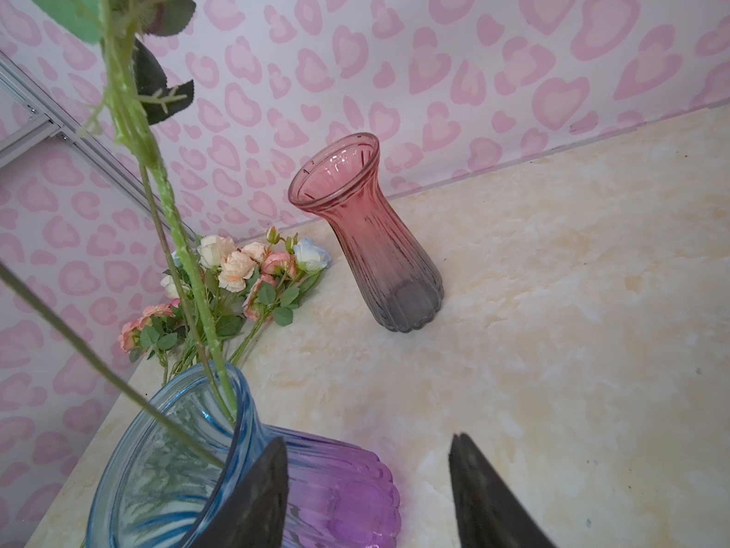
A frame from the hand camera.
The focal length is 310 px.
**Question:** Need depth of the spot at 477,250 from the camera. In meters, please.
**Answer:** 0.436m

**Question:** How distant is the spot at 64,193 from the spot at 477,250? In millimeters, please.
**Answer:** 849mm

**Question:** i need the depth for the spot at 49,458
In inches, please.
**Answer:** 23.6in

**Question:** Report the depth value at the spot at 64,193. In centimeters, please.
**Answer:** 67.2cm

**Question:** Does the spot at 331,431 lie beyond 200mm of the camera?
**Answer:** yep

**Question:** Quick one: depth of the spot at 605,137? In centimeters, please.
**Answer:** 45.5cm

